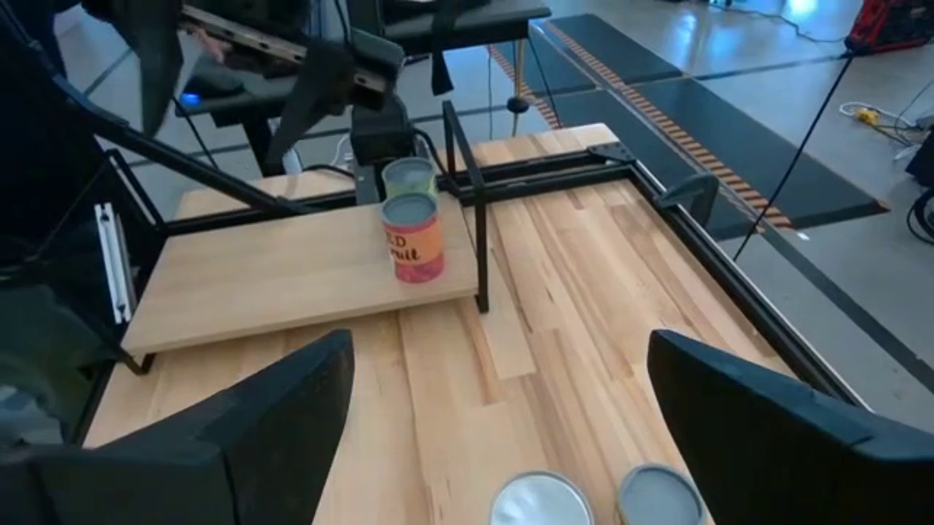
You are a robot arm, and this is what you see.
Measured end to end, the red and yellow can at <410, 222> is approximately 4 inches.
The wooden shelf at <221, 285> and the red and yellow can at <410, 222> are 10 inches apart.
